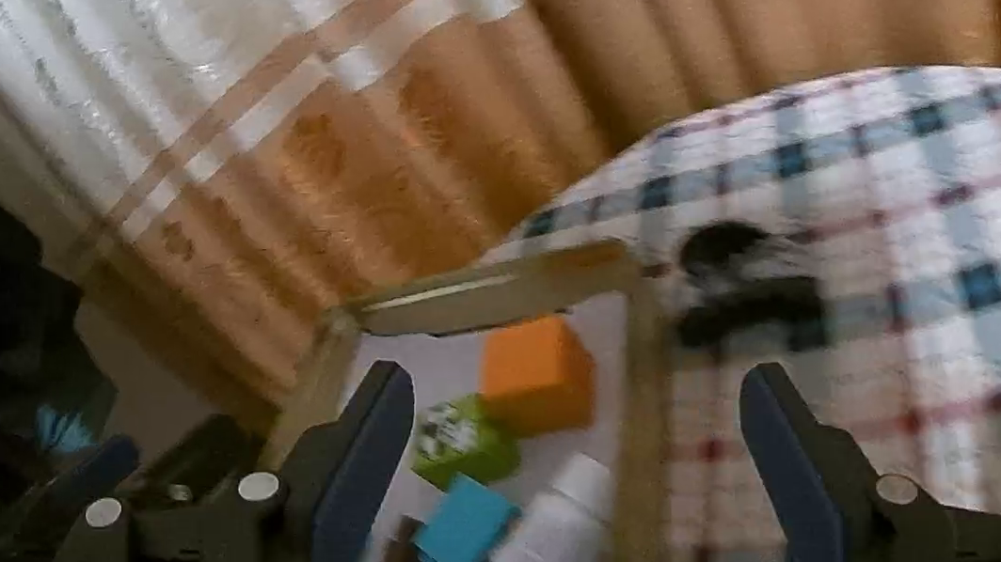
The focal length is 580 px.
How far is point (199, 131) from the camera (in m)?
0.58
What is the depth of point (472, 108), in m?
0.53
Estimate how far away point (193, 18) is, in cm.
46.4
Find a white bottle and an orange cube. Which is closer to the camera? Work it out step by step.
White bottle: at (548, 557), depth ≈ 17.5 cm
Orange cube: at (538, 370), depth ≈ 23.5 cm
Comparison: 17.5 < 23.5
Closer to the camera: white bottle
